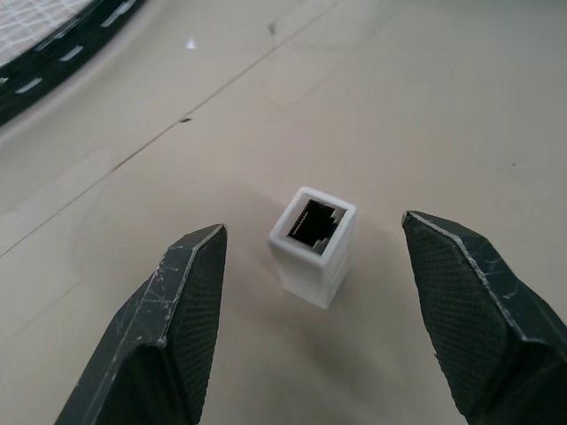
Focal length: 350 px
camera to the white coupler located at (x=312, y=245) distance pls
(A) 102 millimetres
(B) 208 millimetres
A
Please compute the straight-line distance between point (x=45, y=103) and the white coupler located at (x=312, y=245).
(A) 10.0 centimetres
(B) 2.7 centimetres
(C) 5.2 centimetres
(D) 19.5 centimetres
D
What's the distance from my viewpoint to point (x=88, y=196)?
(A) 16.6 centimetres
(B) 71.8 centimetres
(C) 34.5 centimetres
A
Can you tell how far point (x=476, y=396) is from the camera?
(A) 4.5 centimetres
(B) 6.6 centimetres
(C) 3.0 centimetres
B
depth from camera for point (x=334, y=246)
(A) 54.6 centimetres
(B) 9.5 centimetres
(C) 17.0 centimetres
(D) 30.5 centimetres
B
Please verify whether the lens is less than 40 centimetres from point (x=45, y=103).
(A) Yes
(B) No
A
